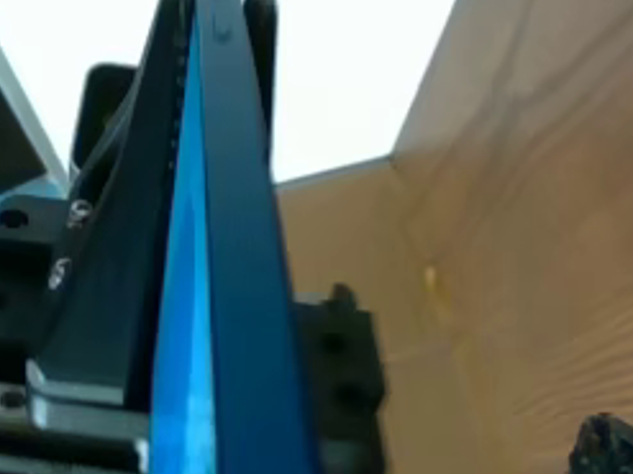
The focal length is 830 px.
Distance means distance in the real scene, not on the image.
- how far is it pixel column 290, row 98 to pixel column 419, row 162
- 7.1 inches
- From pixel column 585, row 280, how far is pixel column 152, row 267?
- 20.6 inches
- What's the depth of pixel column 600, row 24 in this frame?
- 20.6 inches
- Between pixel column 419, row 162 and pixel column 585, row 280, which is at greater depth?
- pixel column 419, row 162
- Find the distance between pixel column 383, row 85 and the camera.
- 32.3 inches
